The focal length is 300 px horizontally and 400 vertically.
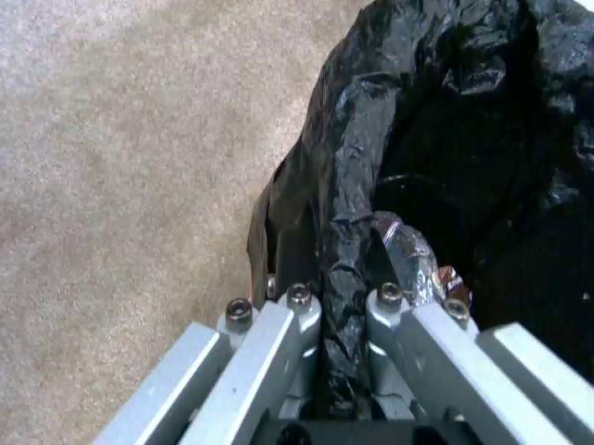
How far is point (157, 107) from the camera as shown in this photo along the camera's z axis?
0.380 metres

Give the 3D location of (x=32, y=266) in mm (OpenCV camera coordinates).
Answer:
(-256, 32, 289)

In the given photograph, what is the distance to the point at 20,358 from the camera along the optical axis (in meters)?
0.269

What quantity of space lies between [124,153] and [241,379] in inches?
13.74

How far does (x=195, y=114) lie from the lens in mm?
399

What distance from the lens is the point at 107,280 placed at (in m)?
0.311

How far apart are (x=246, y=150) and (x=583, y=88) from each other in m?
0.343

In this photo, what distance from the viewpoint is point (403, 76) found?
0.129 metres

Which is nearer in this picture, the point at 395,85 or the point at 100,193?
the point at 395,85

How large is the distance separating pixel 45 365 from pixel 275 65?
0.402 meters

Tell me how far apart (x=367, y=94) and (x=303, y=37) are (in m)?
0.443

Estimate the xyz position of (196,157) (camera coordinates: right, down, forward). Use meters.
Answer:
(-0.127, -0.061, 0.384)

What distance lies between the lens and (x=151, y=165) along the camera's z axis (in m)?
0.359

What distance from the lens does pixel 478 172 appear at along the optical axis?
0.663 feet

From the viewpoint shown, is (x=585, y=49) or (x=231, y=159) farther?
(x=231, y=159)

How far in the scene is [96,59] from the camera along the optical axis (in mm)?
363

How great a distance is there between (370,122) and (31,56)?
405 mm

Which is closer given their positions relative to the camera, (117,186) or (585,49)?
(585,49)

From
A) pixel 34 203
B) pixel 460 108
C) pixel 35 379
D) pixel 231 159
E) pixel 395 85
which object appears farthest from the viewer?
pixel 231 159

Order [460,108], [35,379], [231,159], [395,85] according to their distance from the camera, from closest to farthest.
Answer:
[395,85], [460,108], [35,379], [231,159]

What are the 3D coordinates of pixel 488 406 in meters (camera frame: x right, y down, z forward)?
(0.039, 0.028, 0.061)

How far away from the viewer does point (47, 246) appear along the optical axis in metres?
0.298

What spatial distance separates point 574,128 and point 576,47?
3.3 centimetres
